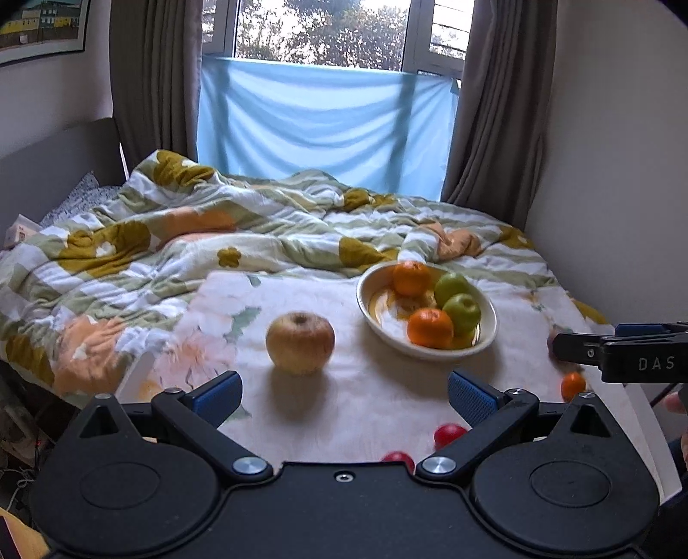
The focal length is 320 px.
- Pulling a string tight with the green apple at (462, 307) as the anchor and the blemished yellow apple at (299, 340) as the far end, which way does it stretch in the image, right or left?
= left
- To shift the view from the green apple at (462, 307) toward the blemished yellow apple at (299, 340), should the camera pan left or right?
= left
